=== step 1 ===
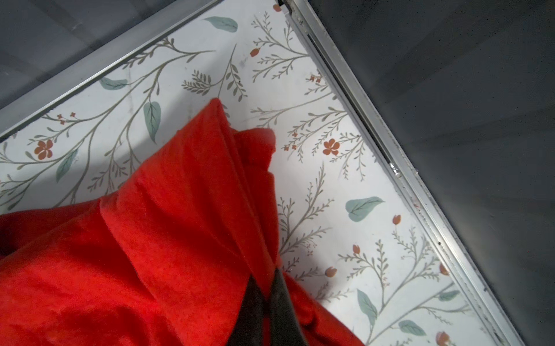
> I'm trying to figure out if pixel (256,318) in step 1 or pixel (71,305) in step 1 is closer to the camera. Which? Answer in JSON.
{"result": "pixel (256,318) in step 1"}
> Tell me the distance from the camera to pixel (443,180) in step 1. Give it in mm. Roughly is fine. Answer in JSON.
{"result_mm": 185}
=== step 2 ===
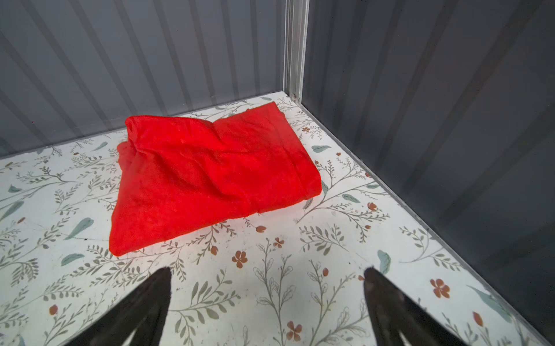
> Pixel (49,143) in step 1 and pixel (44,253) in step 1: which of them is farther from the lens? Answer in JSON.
{"result": "pixel (49,143) in step 1"}
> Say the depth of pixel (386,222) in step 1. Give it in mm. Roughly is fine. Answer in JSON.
{"result_mm": 164}
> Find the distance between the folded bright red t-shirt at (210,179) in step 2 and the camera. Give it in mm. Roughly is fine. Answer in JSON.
{"result_mm": 251}
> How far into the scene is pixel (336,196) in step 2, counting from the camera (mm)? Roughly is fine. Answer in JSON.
{"result_mm": 264}
